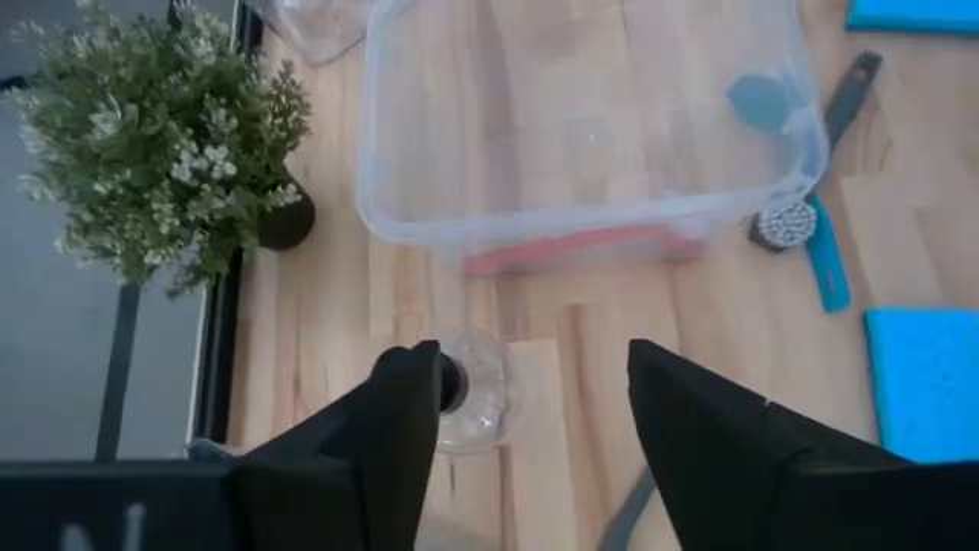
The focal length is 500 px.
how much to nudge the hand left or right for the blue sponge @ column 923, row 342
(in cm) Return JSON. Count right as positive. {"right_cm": 28.0}
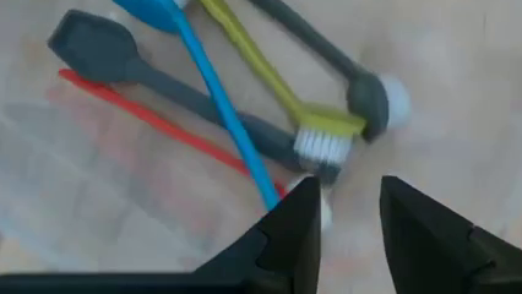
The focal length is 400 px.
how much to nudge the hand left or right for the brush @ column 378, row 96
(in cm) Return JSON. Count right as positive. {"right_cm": 3.0}
